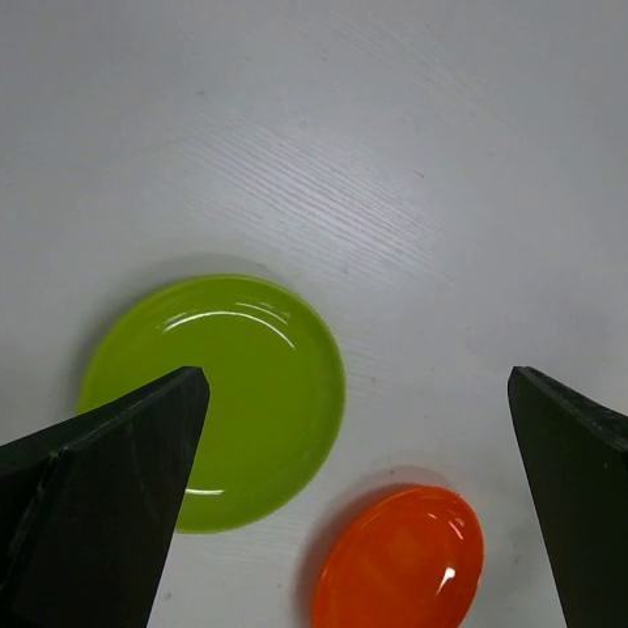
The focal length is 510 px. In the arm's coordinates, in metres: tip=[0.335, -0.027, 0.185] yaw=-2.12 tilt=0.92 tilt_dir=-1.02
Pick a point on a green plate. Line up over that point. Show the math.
Green plate: at (264, 352)
Spot straight below the gripper: (218, 326)
Gap right in the picture ≈ 0.027 m
Gap up in the picture ≈ -0.017 m
Picture right, in the arm's axes = (cos(yaw), sin(yaw)) = (cos(-2.12), sin(-2.12)) = (-0.522, -0.853)
Picture up, in the arm's axes = (-sin(yaw), cos(yaw)) = (0.853, -0.522)
Move = gap right × picture right + gap up × picture up = 0.027 × (-0.522, -0.853) + (-0.017) × (0.853, -0.522) = (-0.029, -0.014) m
Target = tip + move = (0.335, -0.027) + (-0.029, -0.014) = (0.306, -0.041) m
Distance to move = √((-0.029)² + (-0.014)²) = 0.032 m
Lined up before moving (within 0.02 m)? 0.032 ≥ 0.02, so no
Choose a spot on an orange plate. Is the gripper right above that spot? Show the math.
Orange plate: at (404, 568)
Spot straight below the gripper: (218, 326)
Gap right in the picture ≈ 0.131 m
Gap up in the picture ≈ -0.192 m
Picture right, in the arm's axes = (cos(yaw), sin(yaw)) = (cos(-2.12), sin(-2.12)) = (-0.522, -0.853)
Picture up, in the arm's axes = (-sin(yaw), cos(yaw)) = (0.853, -0.522)
Move = gap right × picture right + gap up × picture up = 0.131 × (-0.522, -0.853) + (-0.192) × (0.853, -0.522) = (-0.232, -0.012) m
Target = tip + move = (0.335, -0.027) + (-0.232, -0.012) = (0.103, -0.039) m
Distance to move = √((-0.232)² + (-0.012)²) = 0.232 m
Lined up (within 0.02 m)? 0.232 ≥ 0.02, so no
